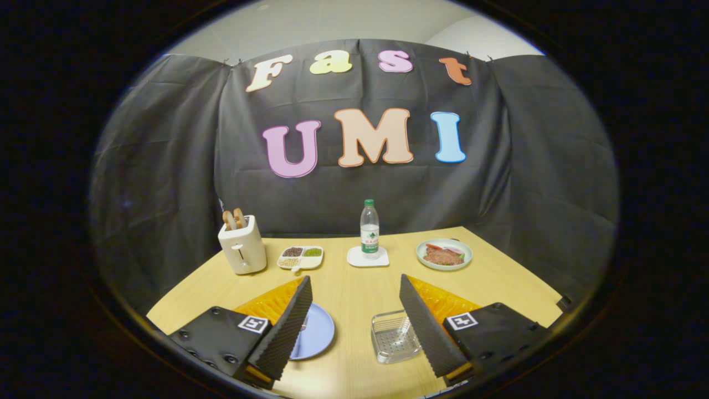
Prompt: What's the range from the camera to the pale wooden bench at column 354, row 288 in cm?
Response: 44.7 cm.

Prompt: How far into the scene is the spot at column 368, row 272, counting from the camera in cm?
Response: 52.2 cm.

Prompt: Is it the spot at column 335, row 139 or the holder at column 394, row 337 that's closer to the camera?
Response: The holder at column 394, row 337.

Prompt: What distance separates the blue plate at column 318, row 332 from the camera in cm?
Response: 27.5 cm.

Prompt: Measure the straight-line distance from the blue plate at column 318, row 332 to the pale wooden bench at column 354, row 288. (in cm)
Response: 19.0 cm.

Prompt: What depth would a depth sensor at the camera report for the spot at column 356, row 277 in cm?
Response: 49.8 cm.

